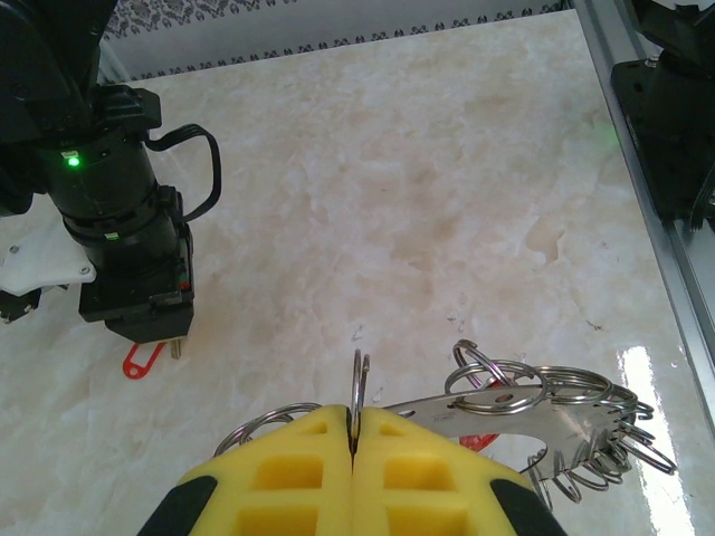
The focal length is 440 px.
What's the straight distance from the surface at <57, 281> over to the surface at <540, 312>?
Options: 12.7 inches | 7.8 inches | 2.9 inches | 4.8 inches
12.7 inches
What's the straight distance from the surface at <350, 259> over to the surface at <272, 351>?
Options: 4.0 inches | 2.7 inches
4.0 inches
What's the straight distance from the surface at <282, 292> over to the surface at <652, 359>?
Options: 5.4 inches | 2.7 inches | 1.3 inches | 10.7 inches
10.7 inches
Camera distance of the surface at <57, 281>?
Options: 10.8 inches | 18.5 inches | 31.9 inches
10.8 inches
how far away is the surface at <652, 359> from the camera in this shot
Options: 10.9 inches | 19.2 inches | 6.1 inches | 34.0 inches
10.9 inches
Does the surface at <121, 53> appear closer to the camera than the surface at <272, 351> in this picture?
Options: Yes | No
No
